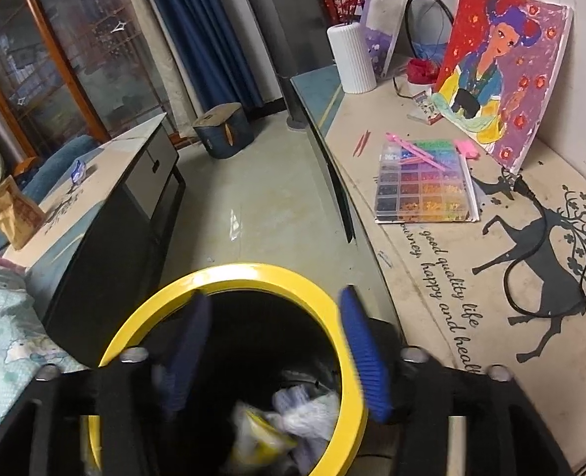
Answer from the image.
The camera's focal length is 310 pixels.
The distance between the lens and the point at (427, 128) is 540 mm.
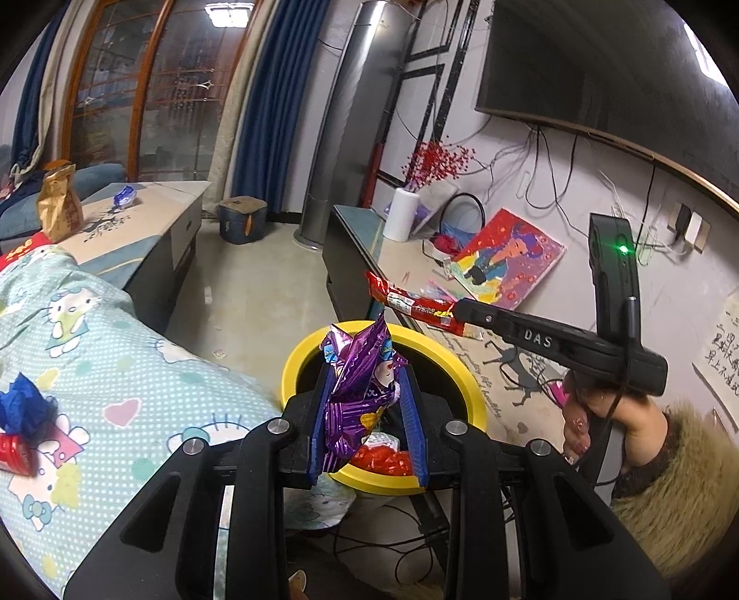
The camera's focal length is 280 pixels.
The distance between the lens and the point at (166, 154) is 1628 mm.
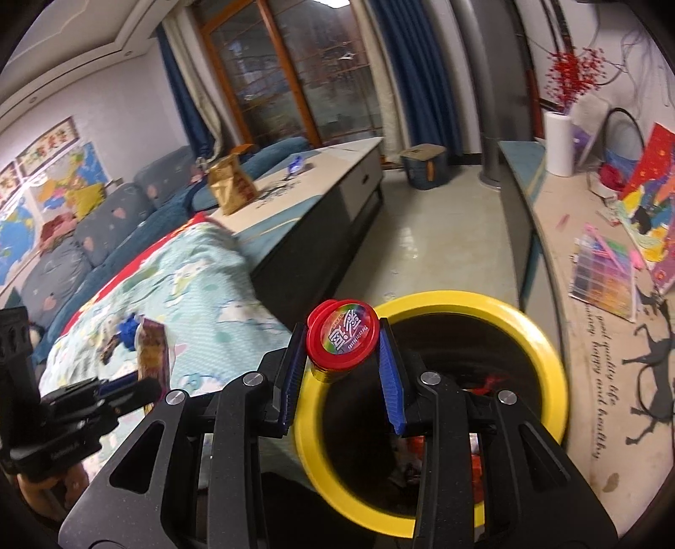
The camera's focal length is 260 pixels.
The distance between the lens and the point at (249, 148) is 2286 mm.
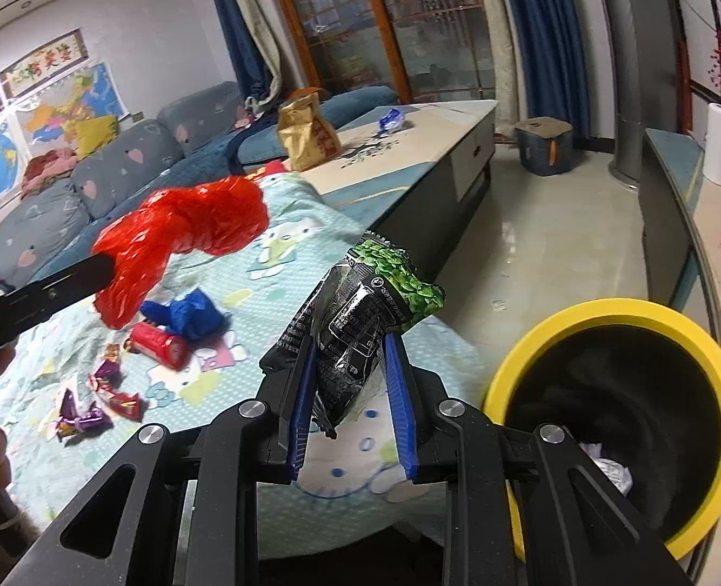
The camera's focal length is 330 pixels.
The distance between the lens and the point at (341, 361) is 118 mm.
